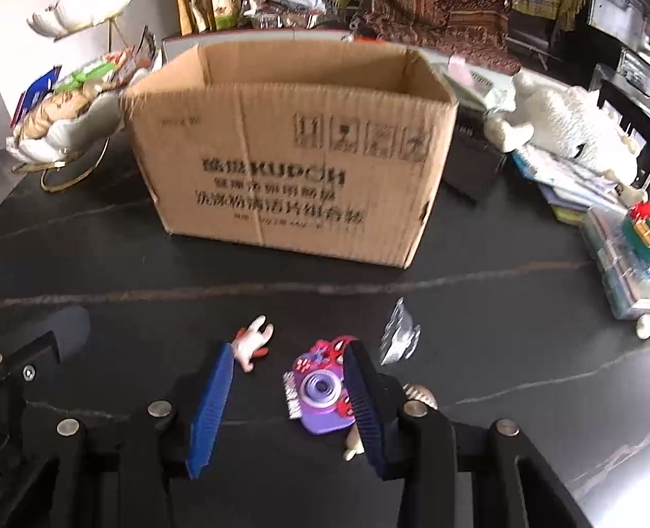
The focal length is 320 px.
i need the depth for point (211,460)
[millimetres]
174 mm
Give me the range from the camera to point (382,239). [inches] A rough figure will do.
10 in
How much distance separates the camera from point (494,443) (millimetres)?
66 mm
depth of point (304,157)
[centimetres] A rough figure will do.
20 cm
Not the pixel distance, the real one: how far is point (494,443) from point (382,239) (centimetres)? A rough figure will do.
19 cm
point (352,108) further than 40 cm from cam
no
